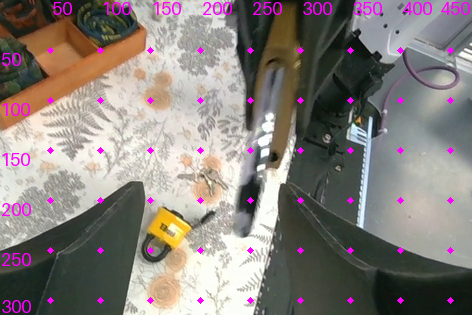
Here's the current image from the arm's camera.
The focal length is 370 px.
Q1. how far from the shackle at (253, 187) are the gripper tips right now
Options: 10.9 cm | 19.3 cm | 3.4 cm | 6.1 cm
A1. 3.4 cm

